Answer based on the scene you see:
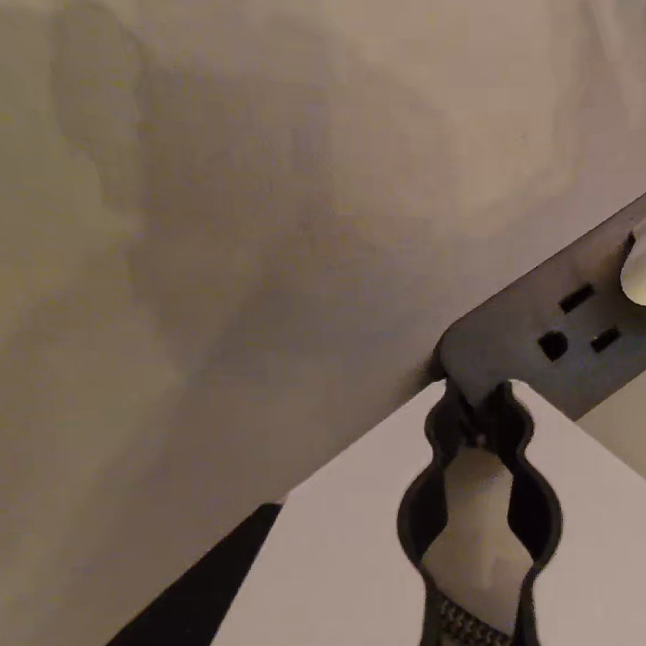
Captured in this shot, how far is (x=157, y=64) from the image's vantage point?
7.90 inches

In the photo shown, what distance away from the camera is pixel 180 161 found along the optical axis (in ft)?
0.636

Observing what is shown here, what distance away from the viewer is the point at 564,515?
0.271 feet

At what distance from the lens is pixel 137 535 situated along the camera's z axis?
170 mm

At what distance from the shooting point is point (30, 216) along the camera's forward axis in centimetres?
19.3

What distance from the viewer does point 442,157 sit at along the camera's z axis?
189 millimetres

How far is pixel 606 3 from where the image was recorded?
19.7cm

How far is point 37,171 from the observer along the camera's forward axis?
0.195 metres

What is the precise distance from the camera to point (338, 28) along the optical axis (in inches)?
7.89
